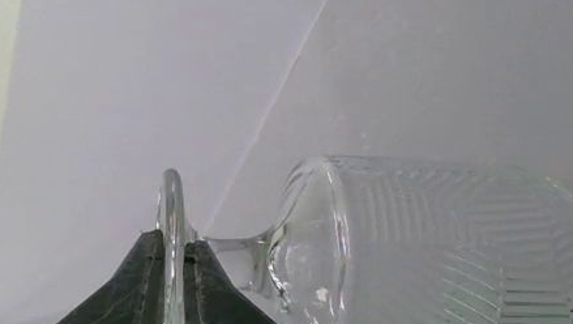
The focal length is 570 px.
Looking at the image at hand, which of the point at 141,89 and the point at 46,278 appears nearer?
the point at 141,89

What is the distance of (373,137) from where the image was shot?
2.292 feet

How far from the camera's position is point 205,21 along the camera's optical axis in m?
0.658

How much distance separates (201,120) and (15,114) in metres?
0.287

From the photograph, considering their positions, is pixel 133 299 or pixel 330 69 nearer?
pixel 133 299

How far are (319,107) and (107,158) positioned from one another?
310 mm

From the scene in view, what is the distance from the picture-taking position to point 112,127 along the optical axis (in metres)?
0.751

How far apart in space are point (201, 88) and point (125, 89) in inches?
4.10

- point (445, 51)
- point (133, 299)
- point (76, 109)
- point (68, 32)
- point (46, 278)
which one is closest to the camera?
point (133, 299)

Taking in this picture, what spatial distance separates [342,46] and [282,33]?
0.068 meters

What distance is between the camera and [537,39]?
0.618 metres

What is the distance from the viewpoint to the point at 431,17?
620 mm

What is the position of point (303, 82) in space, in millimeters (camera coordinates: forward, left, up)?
(678, -16, 92)

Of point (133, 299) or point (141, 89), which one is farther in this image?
point (141, 89)

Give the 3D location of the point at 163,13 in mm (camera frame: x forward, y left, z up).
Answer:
(660, 147, 176)

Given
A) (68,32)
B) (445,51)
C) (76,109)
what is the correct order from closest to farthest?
(445,51) < (68,32) < (76,109)

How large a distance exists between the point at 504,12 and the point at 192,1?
325 mm

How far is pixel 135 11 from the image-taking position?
66.2 centimetres

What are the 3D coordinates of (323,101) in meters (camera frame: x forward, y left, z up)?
(0.685, -0.039, 0.071)

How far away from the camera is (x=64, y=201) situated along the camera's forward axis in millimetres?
833

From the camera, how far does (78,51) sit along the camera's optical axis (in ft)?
2.300

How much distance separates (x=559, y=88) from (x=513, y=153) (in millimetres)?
84

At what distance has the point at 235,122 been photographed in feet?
2.358
